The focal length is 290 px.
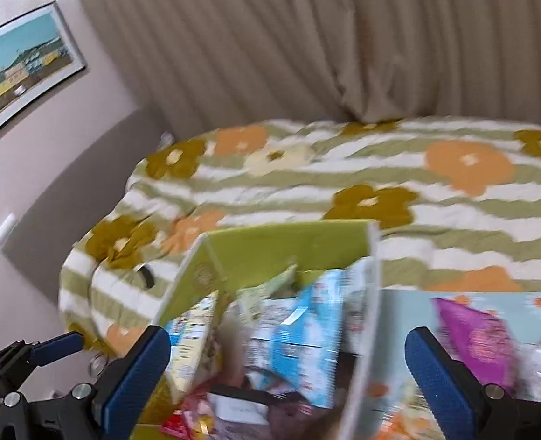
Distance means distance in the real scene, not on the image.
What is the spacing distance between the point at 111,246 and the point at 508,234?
3.848ft

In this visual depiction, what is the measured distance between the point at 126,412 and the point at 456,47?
1293mm

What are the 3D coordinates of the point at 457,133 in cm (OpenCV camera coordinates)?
(64.2, -32.1, 81.2)

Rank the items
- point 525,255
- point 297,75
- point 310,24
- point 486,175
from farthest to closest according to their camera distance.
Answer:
point 297,75
point 310,24
point 486,175
point 525,255

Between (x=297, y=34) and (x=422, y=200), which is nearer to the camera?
(x=422, y=200)

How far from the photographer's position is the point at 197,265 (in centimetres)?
38.1

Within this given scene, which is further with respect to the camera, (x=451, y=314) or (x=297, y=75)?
(x=297, y=75)

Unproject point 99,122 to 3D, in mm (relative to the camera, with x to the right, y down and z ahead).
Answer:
(-861, -511, 1198)

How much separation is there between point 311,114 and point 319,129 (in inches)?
5.34

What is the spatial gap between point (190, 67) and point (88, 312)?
116.3cm

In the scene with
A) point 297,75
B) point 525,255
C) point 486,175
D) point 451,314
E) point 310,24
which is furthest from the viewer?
point 297,75

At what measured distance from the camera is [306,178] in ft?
2.946

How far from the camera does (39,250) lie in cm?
86.9

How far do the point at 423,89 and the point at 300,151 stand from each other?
579mm

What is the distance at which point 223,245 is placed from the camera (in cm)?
38.6

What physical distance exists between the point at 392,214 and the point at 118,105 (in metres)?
1.436

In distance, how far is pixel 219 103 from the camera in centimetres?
133.1

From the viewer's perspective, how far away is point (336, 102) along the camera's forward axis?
3.689ft

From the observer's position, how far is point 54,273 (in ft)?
2.977

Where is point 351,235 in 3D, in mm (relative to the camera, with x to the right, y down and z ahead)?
(89, 16, 306)

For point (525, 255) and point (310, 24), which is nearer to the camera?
point (525, 255)

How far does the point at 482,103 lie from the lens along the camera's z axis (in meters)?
0.894

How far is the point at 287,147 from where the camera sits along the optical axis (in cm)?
105.9
